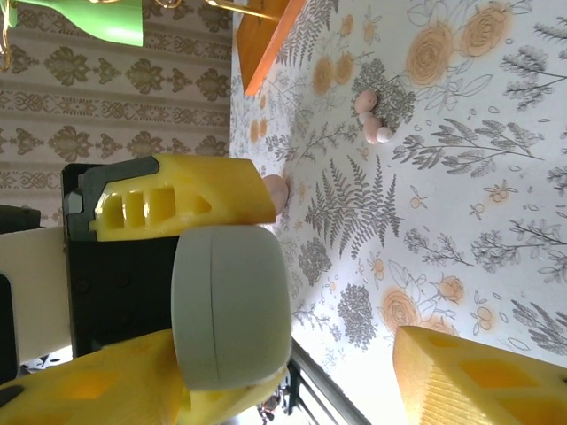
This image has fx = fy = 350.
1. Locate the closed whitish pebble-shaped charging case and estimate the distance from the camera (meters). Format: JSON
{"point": [231, 305], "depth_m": 0.07}
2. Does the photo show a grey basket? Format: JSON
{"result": false}
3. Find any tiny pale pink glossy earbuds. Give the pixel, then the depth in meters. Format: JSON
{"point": [372, 124], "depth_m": 0.28}
